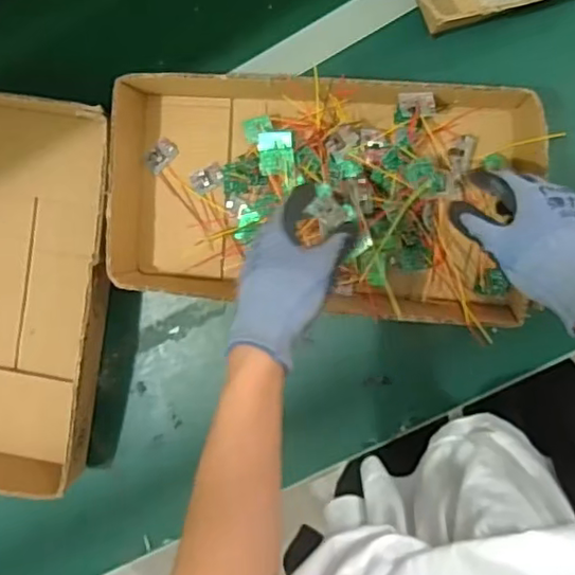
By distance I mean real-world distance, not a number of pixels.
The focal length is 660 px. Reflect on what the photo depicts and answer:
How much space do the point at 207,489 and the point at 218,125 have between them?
411 mm

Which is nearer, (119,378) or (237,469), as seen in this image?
(237,469)

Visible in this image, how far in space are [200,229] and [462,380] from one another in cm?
32.5

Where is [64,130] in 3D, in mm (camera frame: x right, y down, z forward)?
(-244, -172, 704)

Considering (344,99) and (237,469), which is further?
(344,99)

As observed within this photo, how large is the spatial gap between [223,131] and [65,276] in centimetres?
25.0

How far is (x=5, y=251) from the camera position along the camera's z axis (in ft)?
2.517

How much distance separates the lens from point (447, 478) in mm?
516

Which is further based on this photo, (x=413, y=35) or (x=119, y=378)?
(x=119, y=378)

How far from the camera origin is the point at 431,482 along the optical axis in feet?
1.719

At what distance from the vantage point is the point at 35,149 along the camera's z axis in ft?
2.389

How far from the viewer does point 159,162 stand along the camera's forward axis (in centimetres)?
72.0

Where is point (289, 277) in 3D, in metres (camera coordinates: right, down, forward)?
(0.001, -0.008, 0.485)

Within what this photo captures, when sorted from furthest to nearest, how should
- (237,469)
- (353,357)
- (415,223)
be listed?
(353,357) > (415,223) > (237,469)

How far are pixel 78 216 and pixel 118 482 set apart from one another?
310mm

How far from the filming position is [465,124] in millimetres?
663

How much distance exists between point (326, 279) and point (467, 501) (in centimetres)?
18.4

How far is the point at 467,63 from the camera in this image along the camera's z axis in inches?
27.12

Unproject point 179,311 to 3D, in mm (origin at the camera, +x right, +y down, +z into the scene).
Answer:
(-122, 25, 747)

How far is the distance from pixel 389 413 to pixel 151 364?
0.893 ft

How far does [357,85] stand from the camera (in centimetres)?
62.2

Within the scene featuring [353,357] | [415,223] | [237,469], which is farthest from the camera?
[353,357]

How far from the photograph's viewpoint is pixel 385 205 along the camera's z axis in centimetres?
66.3
